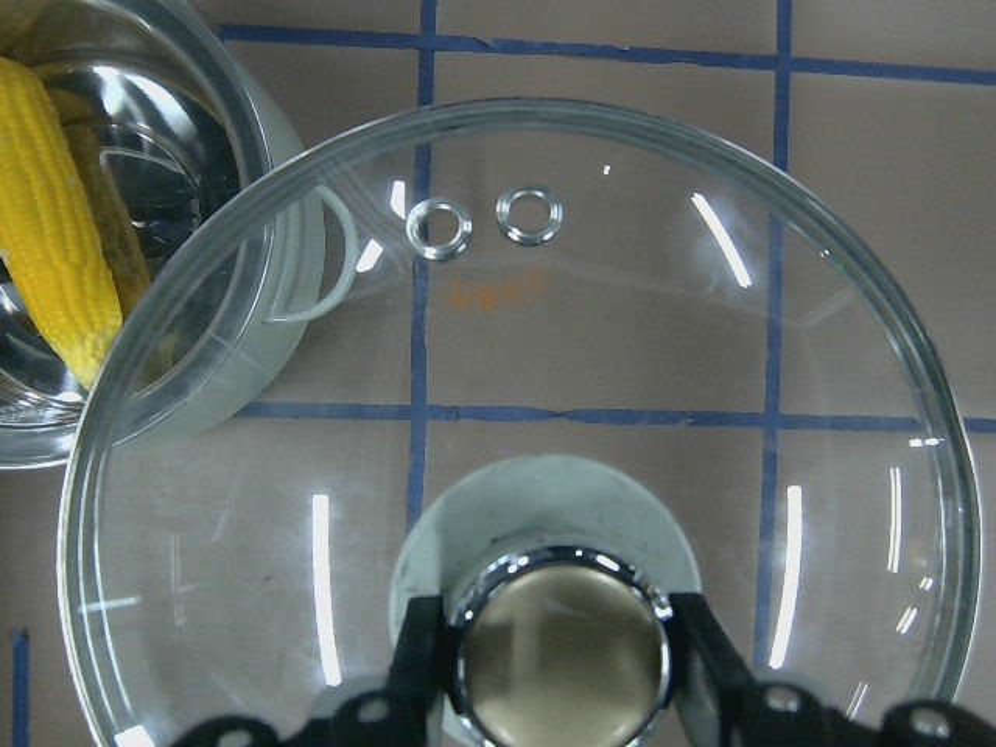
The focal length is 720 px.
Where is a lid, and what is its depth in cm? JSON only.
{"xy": [589, 284], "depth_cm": 47.0}
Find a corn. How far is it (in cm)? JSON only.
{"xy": [50, 240], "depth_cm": 36.5}
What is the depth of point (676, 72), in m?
0.47
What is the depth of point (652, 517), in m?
0.16
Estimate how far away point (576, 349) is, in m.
0.47
